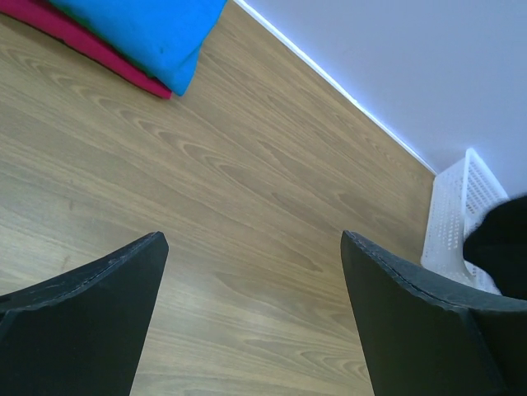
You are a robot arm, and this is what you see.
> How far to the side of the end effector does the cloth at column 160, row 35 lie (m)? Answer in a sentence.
The horizontal offset in the image from the tool tip to the cloth at column 160, row 35 is 0.11 m to the left.
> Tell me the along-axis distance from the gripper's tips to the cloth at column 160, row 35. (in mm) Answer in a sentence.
The cloth at column 160, row 35 lies ahead of the gripper tips, along the gripper axis, by 292 mm.
